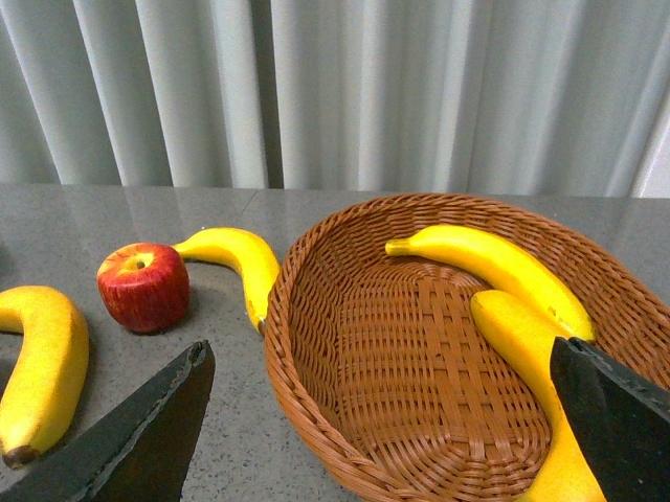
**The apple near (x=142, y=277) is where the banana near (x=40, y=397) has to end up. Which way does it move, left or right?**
Right

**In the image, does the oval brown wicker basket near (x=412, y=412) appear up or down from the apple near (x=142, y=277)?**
Down

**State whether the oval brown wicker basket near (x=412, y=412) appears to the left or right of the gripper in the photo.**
Right

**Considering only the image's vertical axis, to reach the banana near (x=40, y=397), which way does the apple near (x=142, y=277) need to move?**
Down

